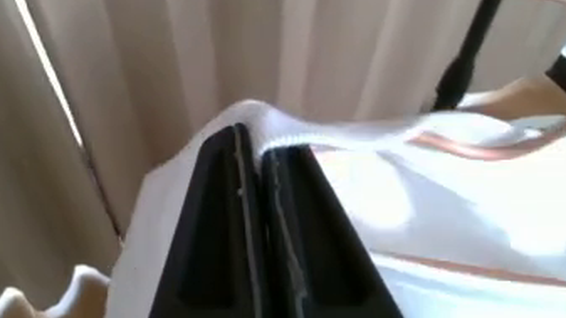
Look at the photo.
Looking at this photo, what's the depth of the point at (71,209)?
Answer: 1054 millimeters
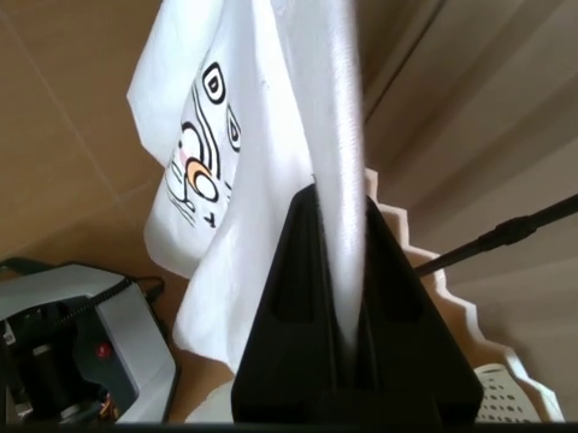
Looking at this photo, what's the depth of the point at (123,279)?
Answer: 902 millimeters
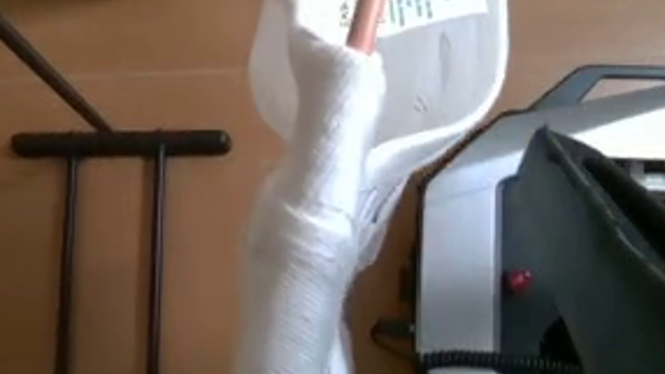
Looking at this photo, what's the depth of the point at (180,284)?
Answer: 1275 millimeters
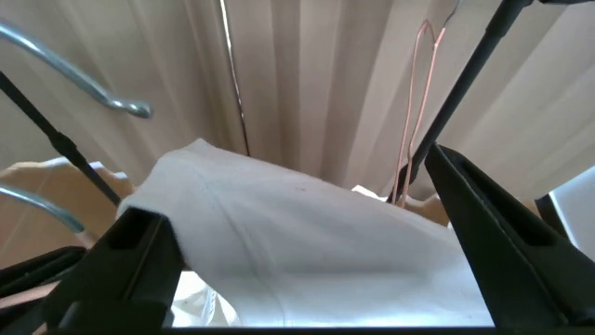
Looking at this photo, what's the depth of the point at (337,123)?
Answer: 1025 millimeters
